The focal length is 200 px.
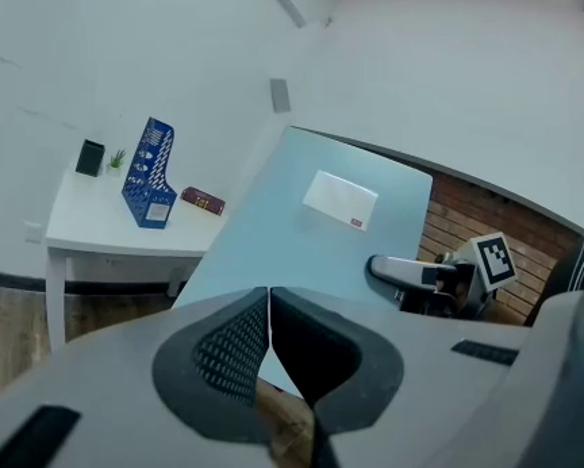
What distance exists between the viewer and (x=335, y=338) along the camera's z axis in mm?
74

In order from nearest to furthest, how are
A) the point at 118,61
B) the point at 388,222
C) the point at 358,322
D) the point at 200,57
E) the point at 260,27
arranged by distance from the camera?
the point at 358,322
the point at 388,222
the point at 118,61
the point at 200,57
the point at 260,27

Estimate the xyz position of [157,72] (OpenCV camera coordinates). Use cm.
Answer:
(-58.0, -68.5, 58.8)

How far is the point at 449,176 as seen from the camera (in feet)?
2.86

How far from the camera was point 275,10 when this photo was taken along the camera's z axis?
767mm

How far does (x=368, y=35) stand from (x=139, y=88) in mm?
1382

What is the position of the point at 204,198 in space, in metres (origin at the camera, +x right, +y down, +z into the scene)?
(-0.432, -0.169, 0.942)

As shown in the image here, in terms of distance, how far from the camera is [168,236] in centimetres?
54.5

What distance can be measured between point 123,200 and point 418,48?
1.66 meters

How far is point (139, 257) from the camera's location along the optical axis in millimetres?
431

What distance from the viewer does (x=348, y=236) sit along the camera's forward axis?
0.837ft

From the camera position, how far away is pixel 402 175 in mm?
266

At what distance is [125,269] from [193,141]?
0.85 metres

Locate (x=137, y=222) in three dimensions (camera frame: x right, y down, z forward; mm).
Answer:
(-443, -16, 494)

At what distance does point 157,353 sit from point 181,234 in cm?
62.6

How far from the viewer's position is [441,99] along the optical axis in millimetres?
789

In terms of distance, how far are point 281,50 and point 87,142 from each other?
120.9cm

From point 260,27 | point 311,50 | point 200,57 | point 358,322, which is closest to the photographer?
point 358,322

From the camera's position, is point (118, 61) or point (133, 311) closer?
point (118, 61)

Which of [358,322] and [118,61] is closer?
[358,322]

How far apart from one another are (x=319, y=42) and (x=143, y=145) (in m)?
1.27

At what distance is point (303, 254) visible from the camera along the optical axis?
254 millimetres

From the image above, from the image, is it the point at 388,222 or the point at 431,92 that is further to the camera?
the point at 431,92
